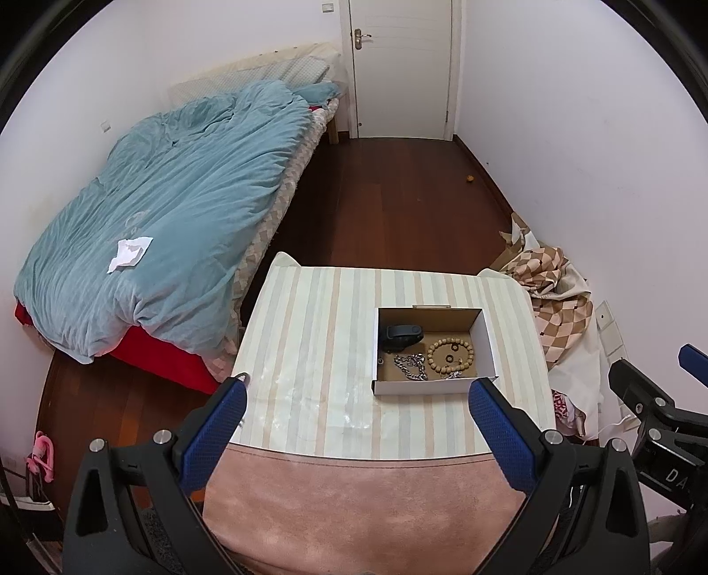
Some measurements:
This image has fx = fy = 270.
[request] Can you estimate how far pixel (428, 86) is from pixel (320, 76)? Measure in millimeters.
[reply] 883 mm
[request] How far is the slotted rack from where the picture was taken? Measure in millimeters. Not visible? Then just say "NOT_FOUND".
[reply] NOT_FOUND
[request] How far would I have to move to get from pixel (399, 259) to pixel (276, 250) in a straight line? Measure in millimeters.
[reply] 589 mm
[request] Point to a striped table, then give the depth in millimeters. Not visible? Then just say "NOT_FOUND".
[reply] (319, 354), 454 mm
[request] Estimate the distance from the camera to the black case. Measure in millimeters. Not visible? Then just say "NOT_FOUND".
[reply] 414 mm
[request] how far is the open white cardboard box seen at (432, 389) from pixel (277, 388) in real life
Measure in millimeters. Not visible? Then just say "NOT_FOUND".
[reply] 248 mm
